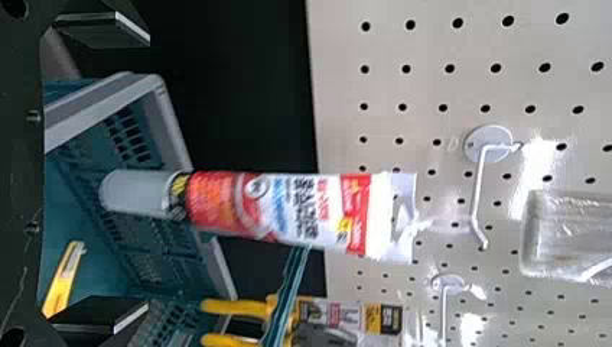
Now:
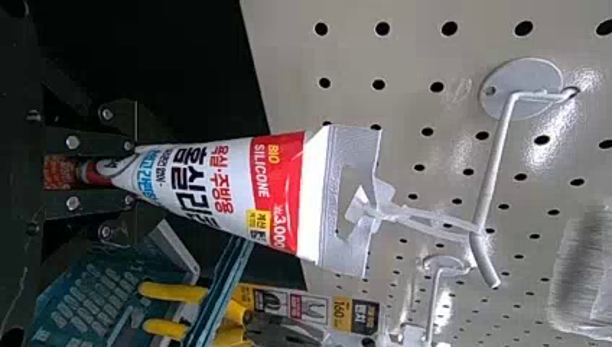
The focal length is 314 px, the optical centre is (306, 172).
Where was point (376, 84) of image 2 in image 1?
[397, 140]
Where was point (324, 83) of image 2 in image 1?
[363, 139]
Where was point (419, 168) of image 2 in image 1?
[427, 199]
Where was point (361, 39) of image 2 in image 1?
[389, 114]
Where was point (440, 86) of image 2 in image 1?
[439, 141]
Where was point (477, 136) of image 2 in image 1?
[464, 175]
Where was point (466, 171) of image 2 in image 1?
[460, 200]
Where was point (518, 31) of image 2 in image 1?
[482, 109]
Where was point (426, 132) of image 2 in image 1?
[431, 172]
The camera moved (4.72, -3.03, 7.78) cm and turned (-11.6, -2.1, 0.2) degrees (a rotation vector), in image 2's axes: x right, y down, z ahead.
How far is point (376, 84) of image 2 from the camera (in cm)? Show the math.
Same point in image 1: (397, 140)
Lens distortion: small
With the camera's turn undone = (397, 140) rotated by (11.6, 2.1, -0.2) degrees = (414, 72)
Disparity in x = 414 − 376 = 38 px
Pixels from centre = 414 − 306 = 108 px
Depth = (focal length × move right − pixels from centre × move ahead) / disparity = (314 × 4.72 − 108 × 7.78) / 38 = (1482.08 − 840.24) / 38 = 641.84 / 38 = 16.9 cm
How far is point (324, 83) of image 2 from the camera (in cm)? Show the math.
Same point in image 1: (363, 139)
Lens distortion: small
With the camera's turn undone = (363, 139) rotated by (11.6, 2.1, -0.2) degrees = (378, 72)
Disparity in x = 378 − 324 = 54 px
Pixels from centre = 378 − 306 = 72 px
Depth = (focal length × move right − pixels from centre × move ahead) / disparity = (314 × 4.72 − 72 × 7.78) / 54 = (1482.08 − 560.16) / 54 = 921.92 / 54 = 17.1 cm
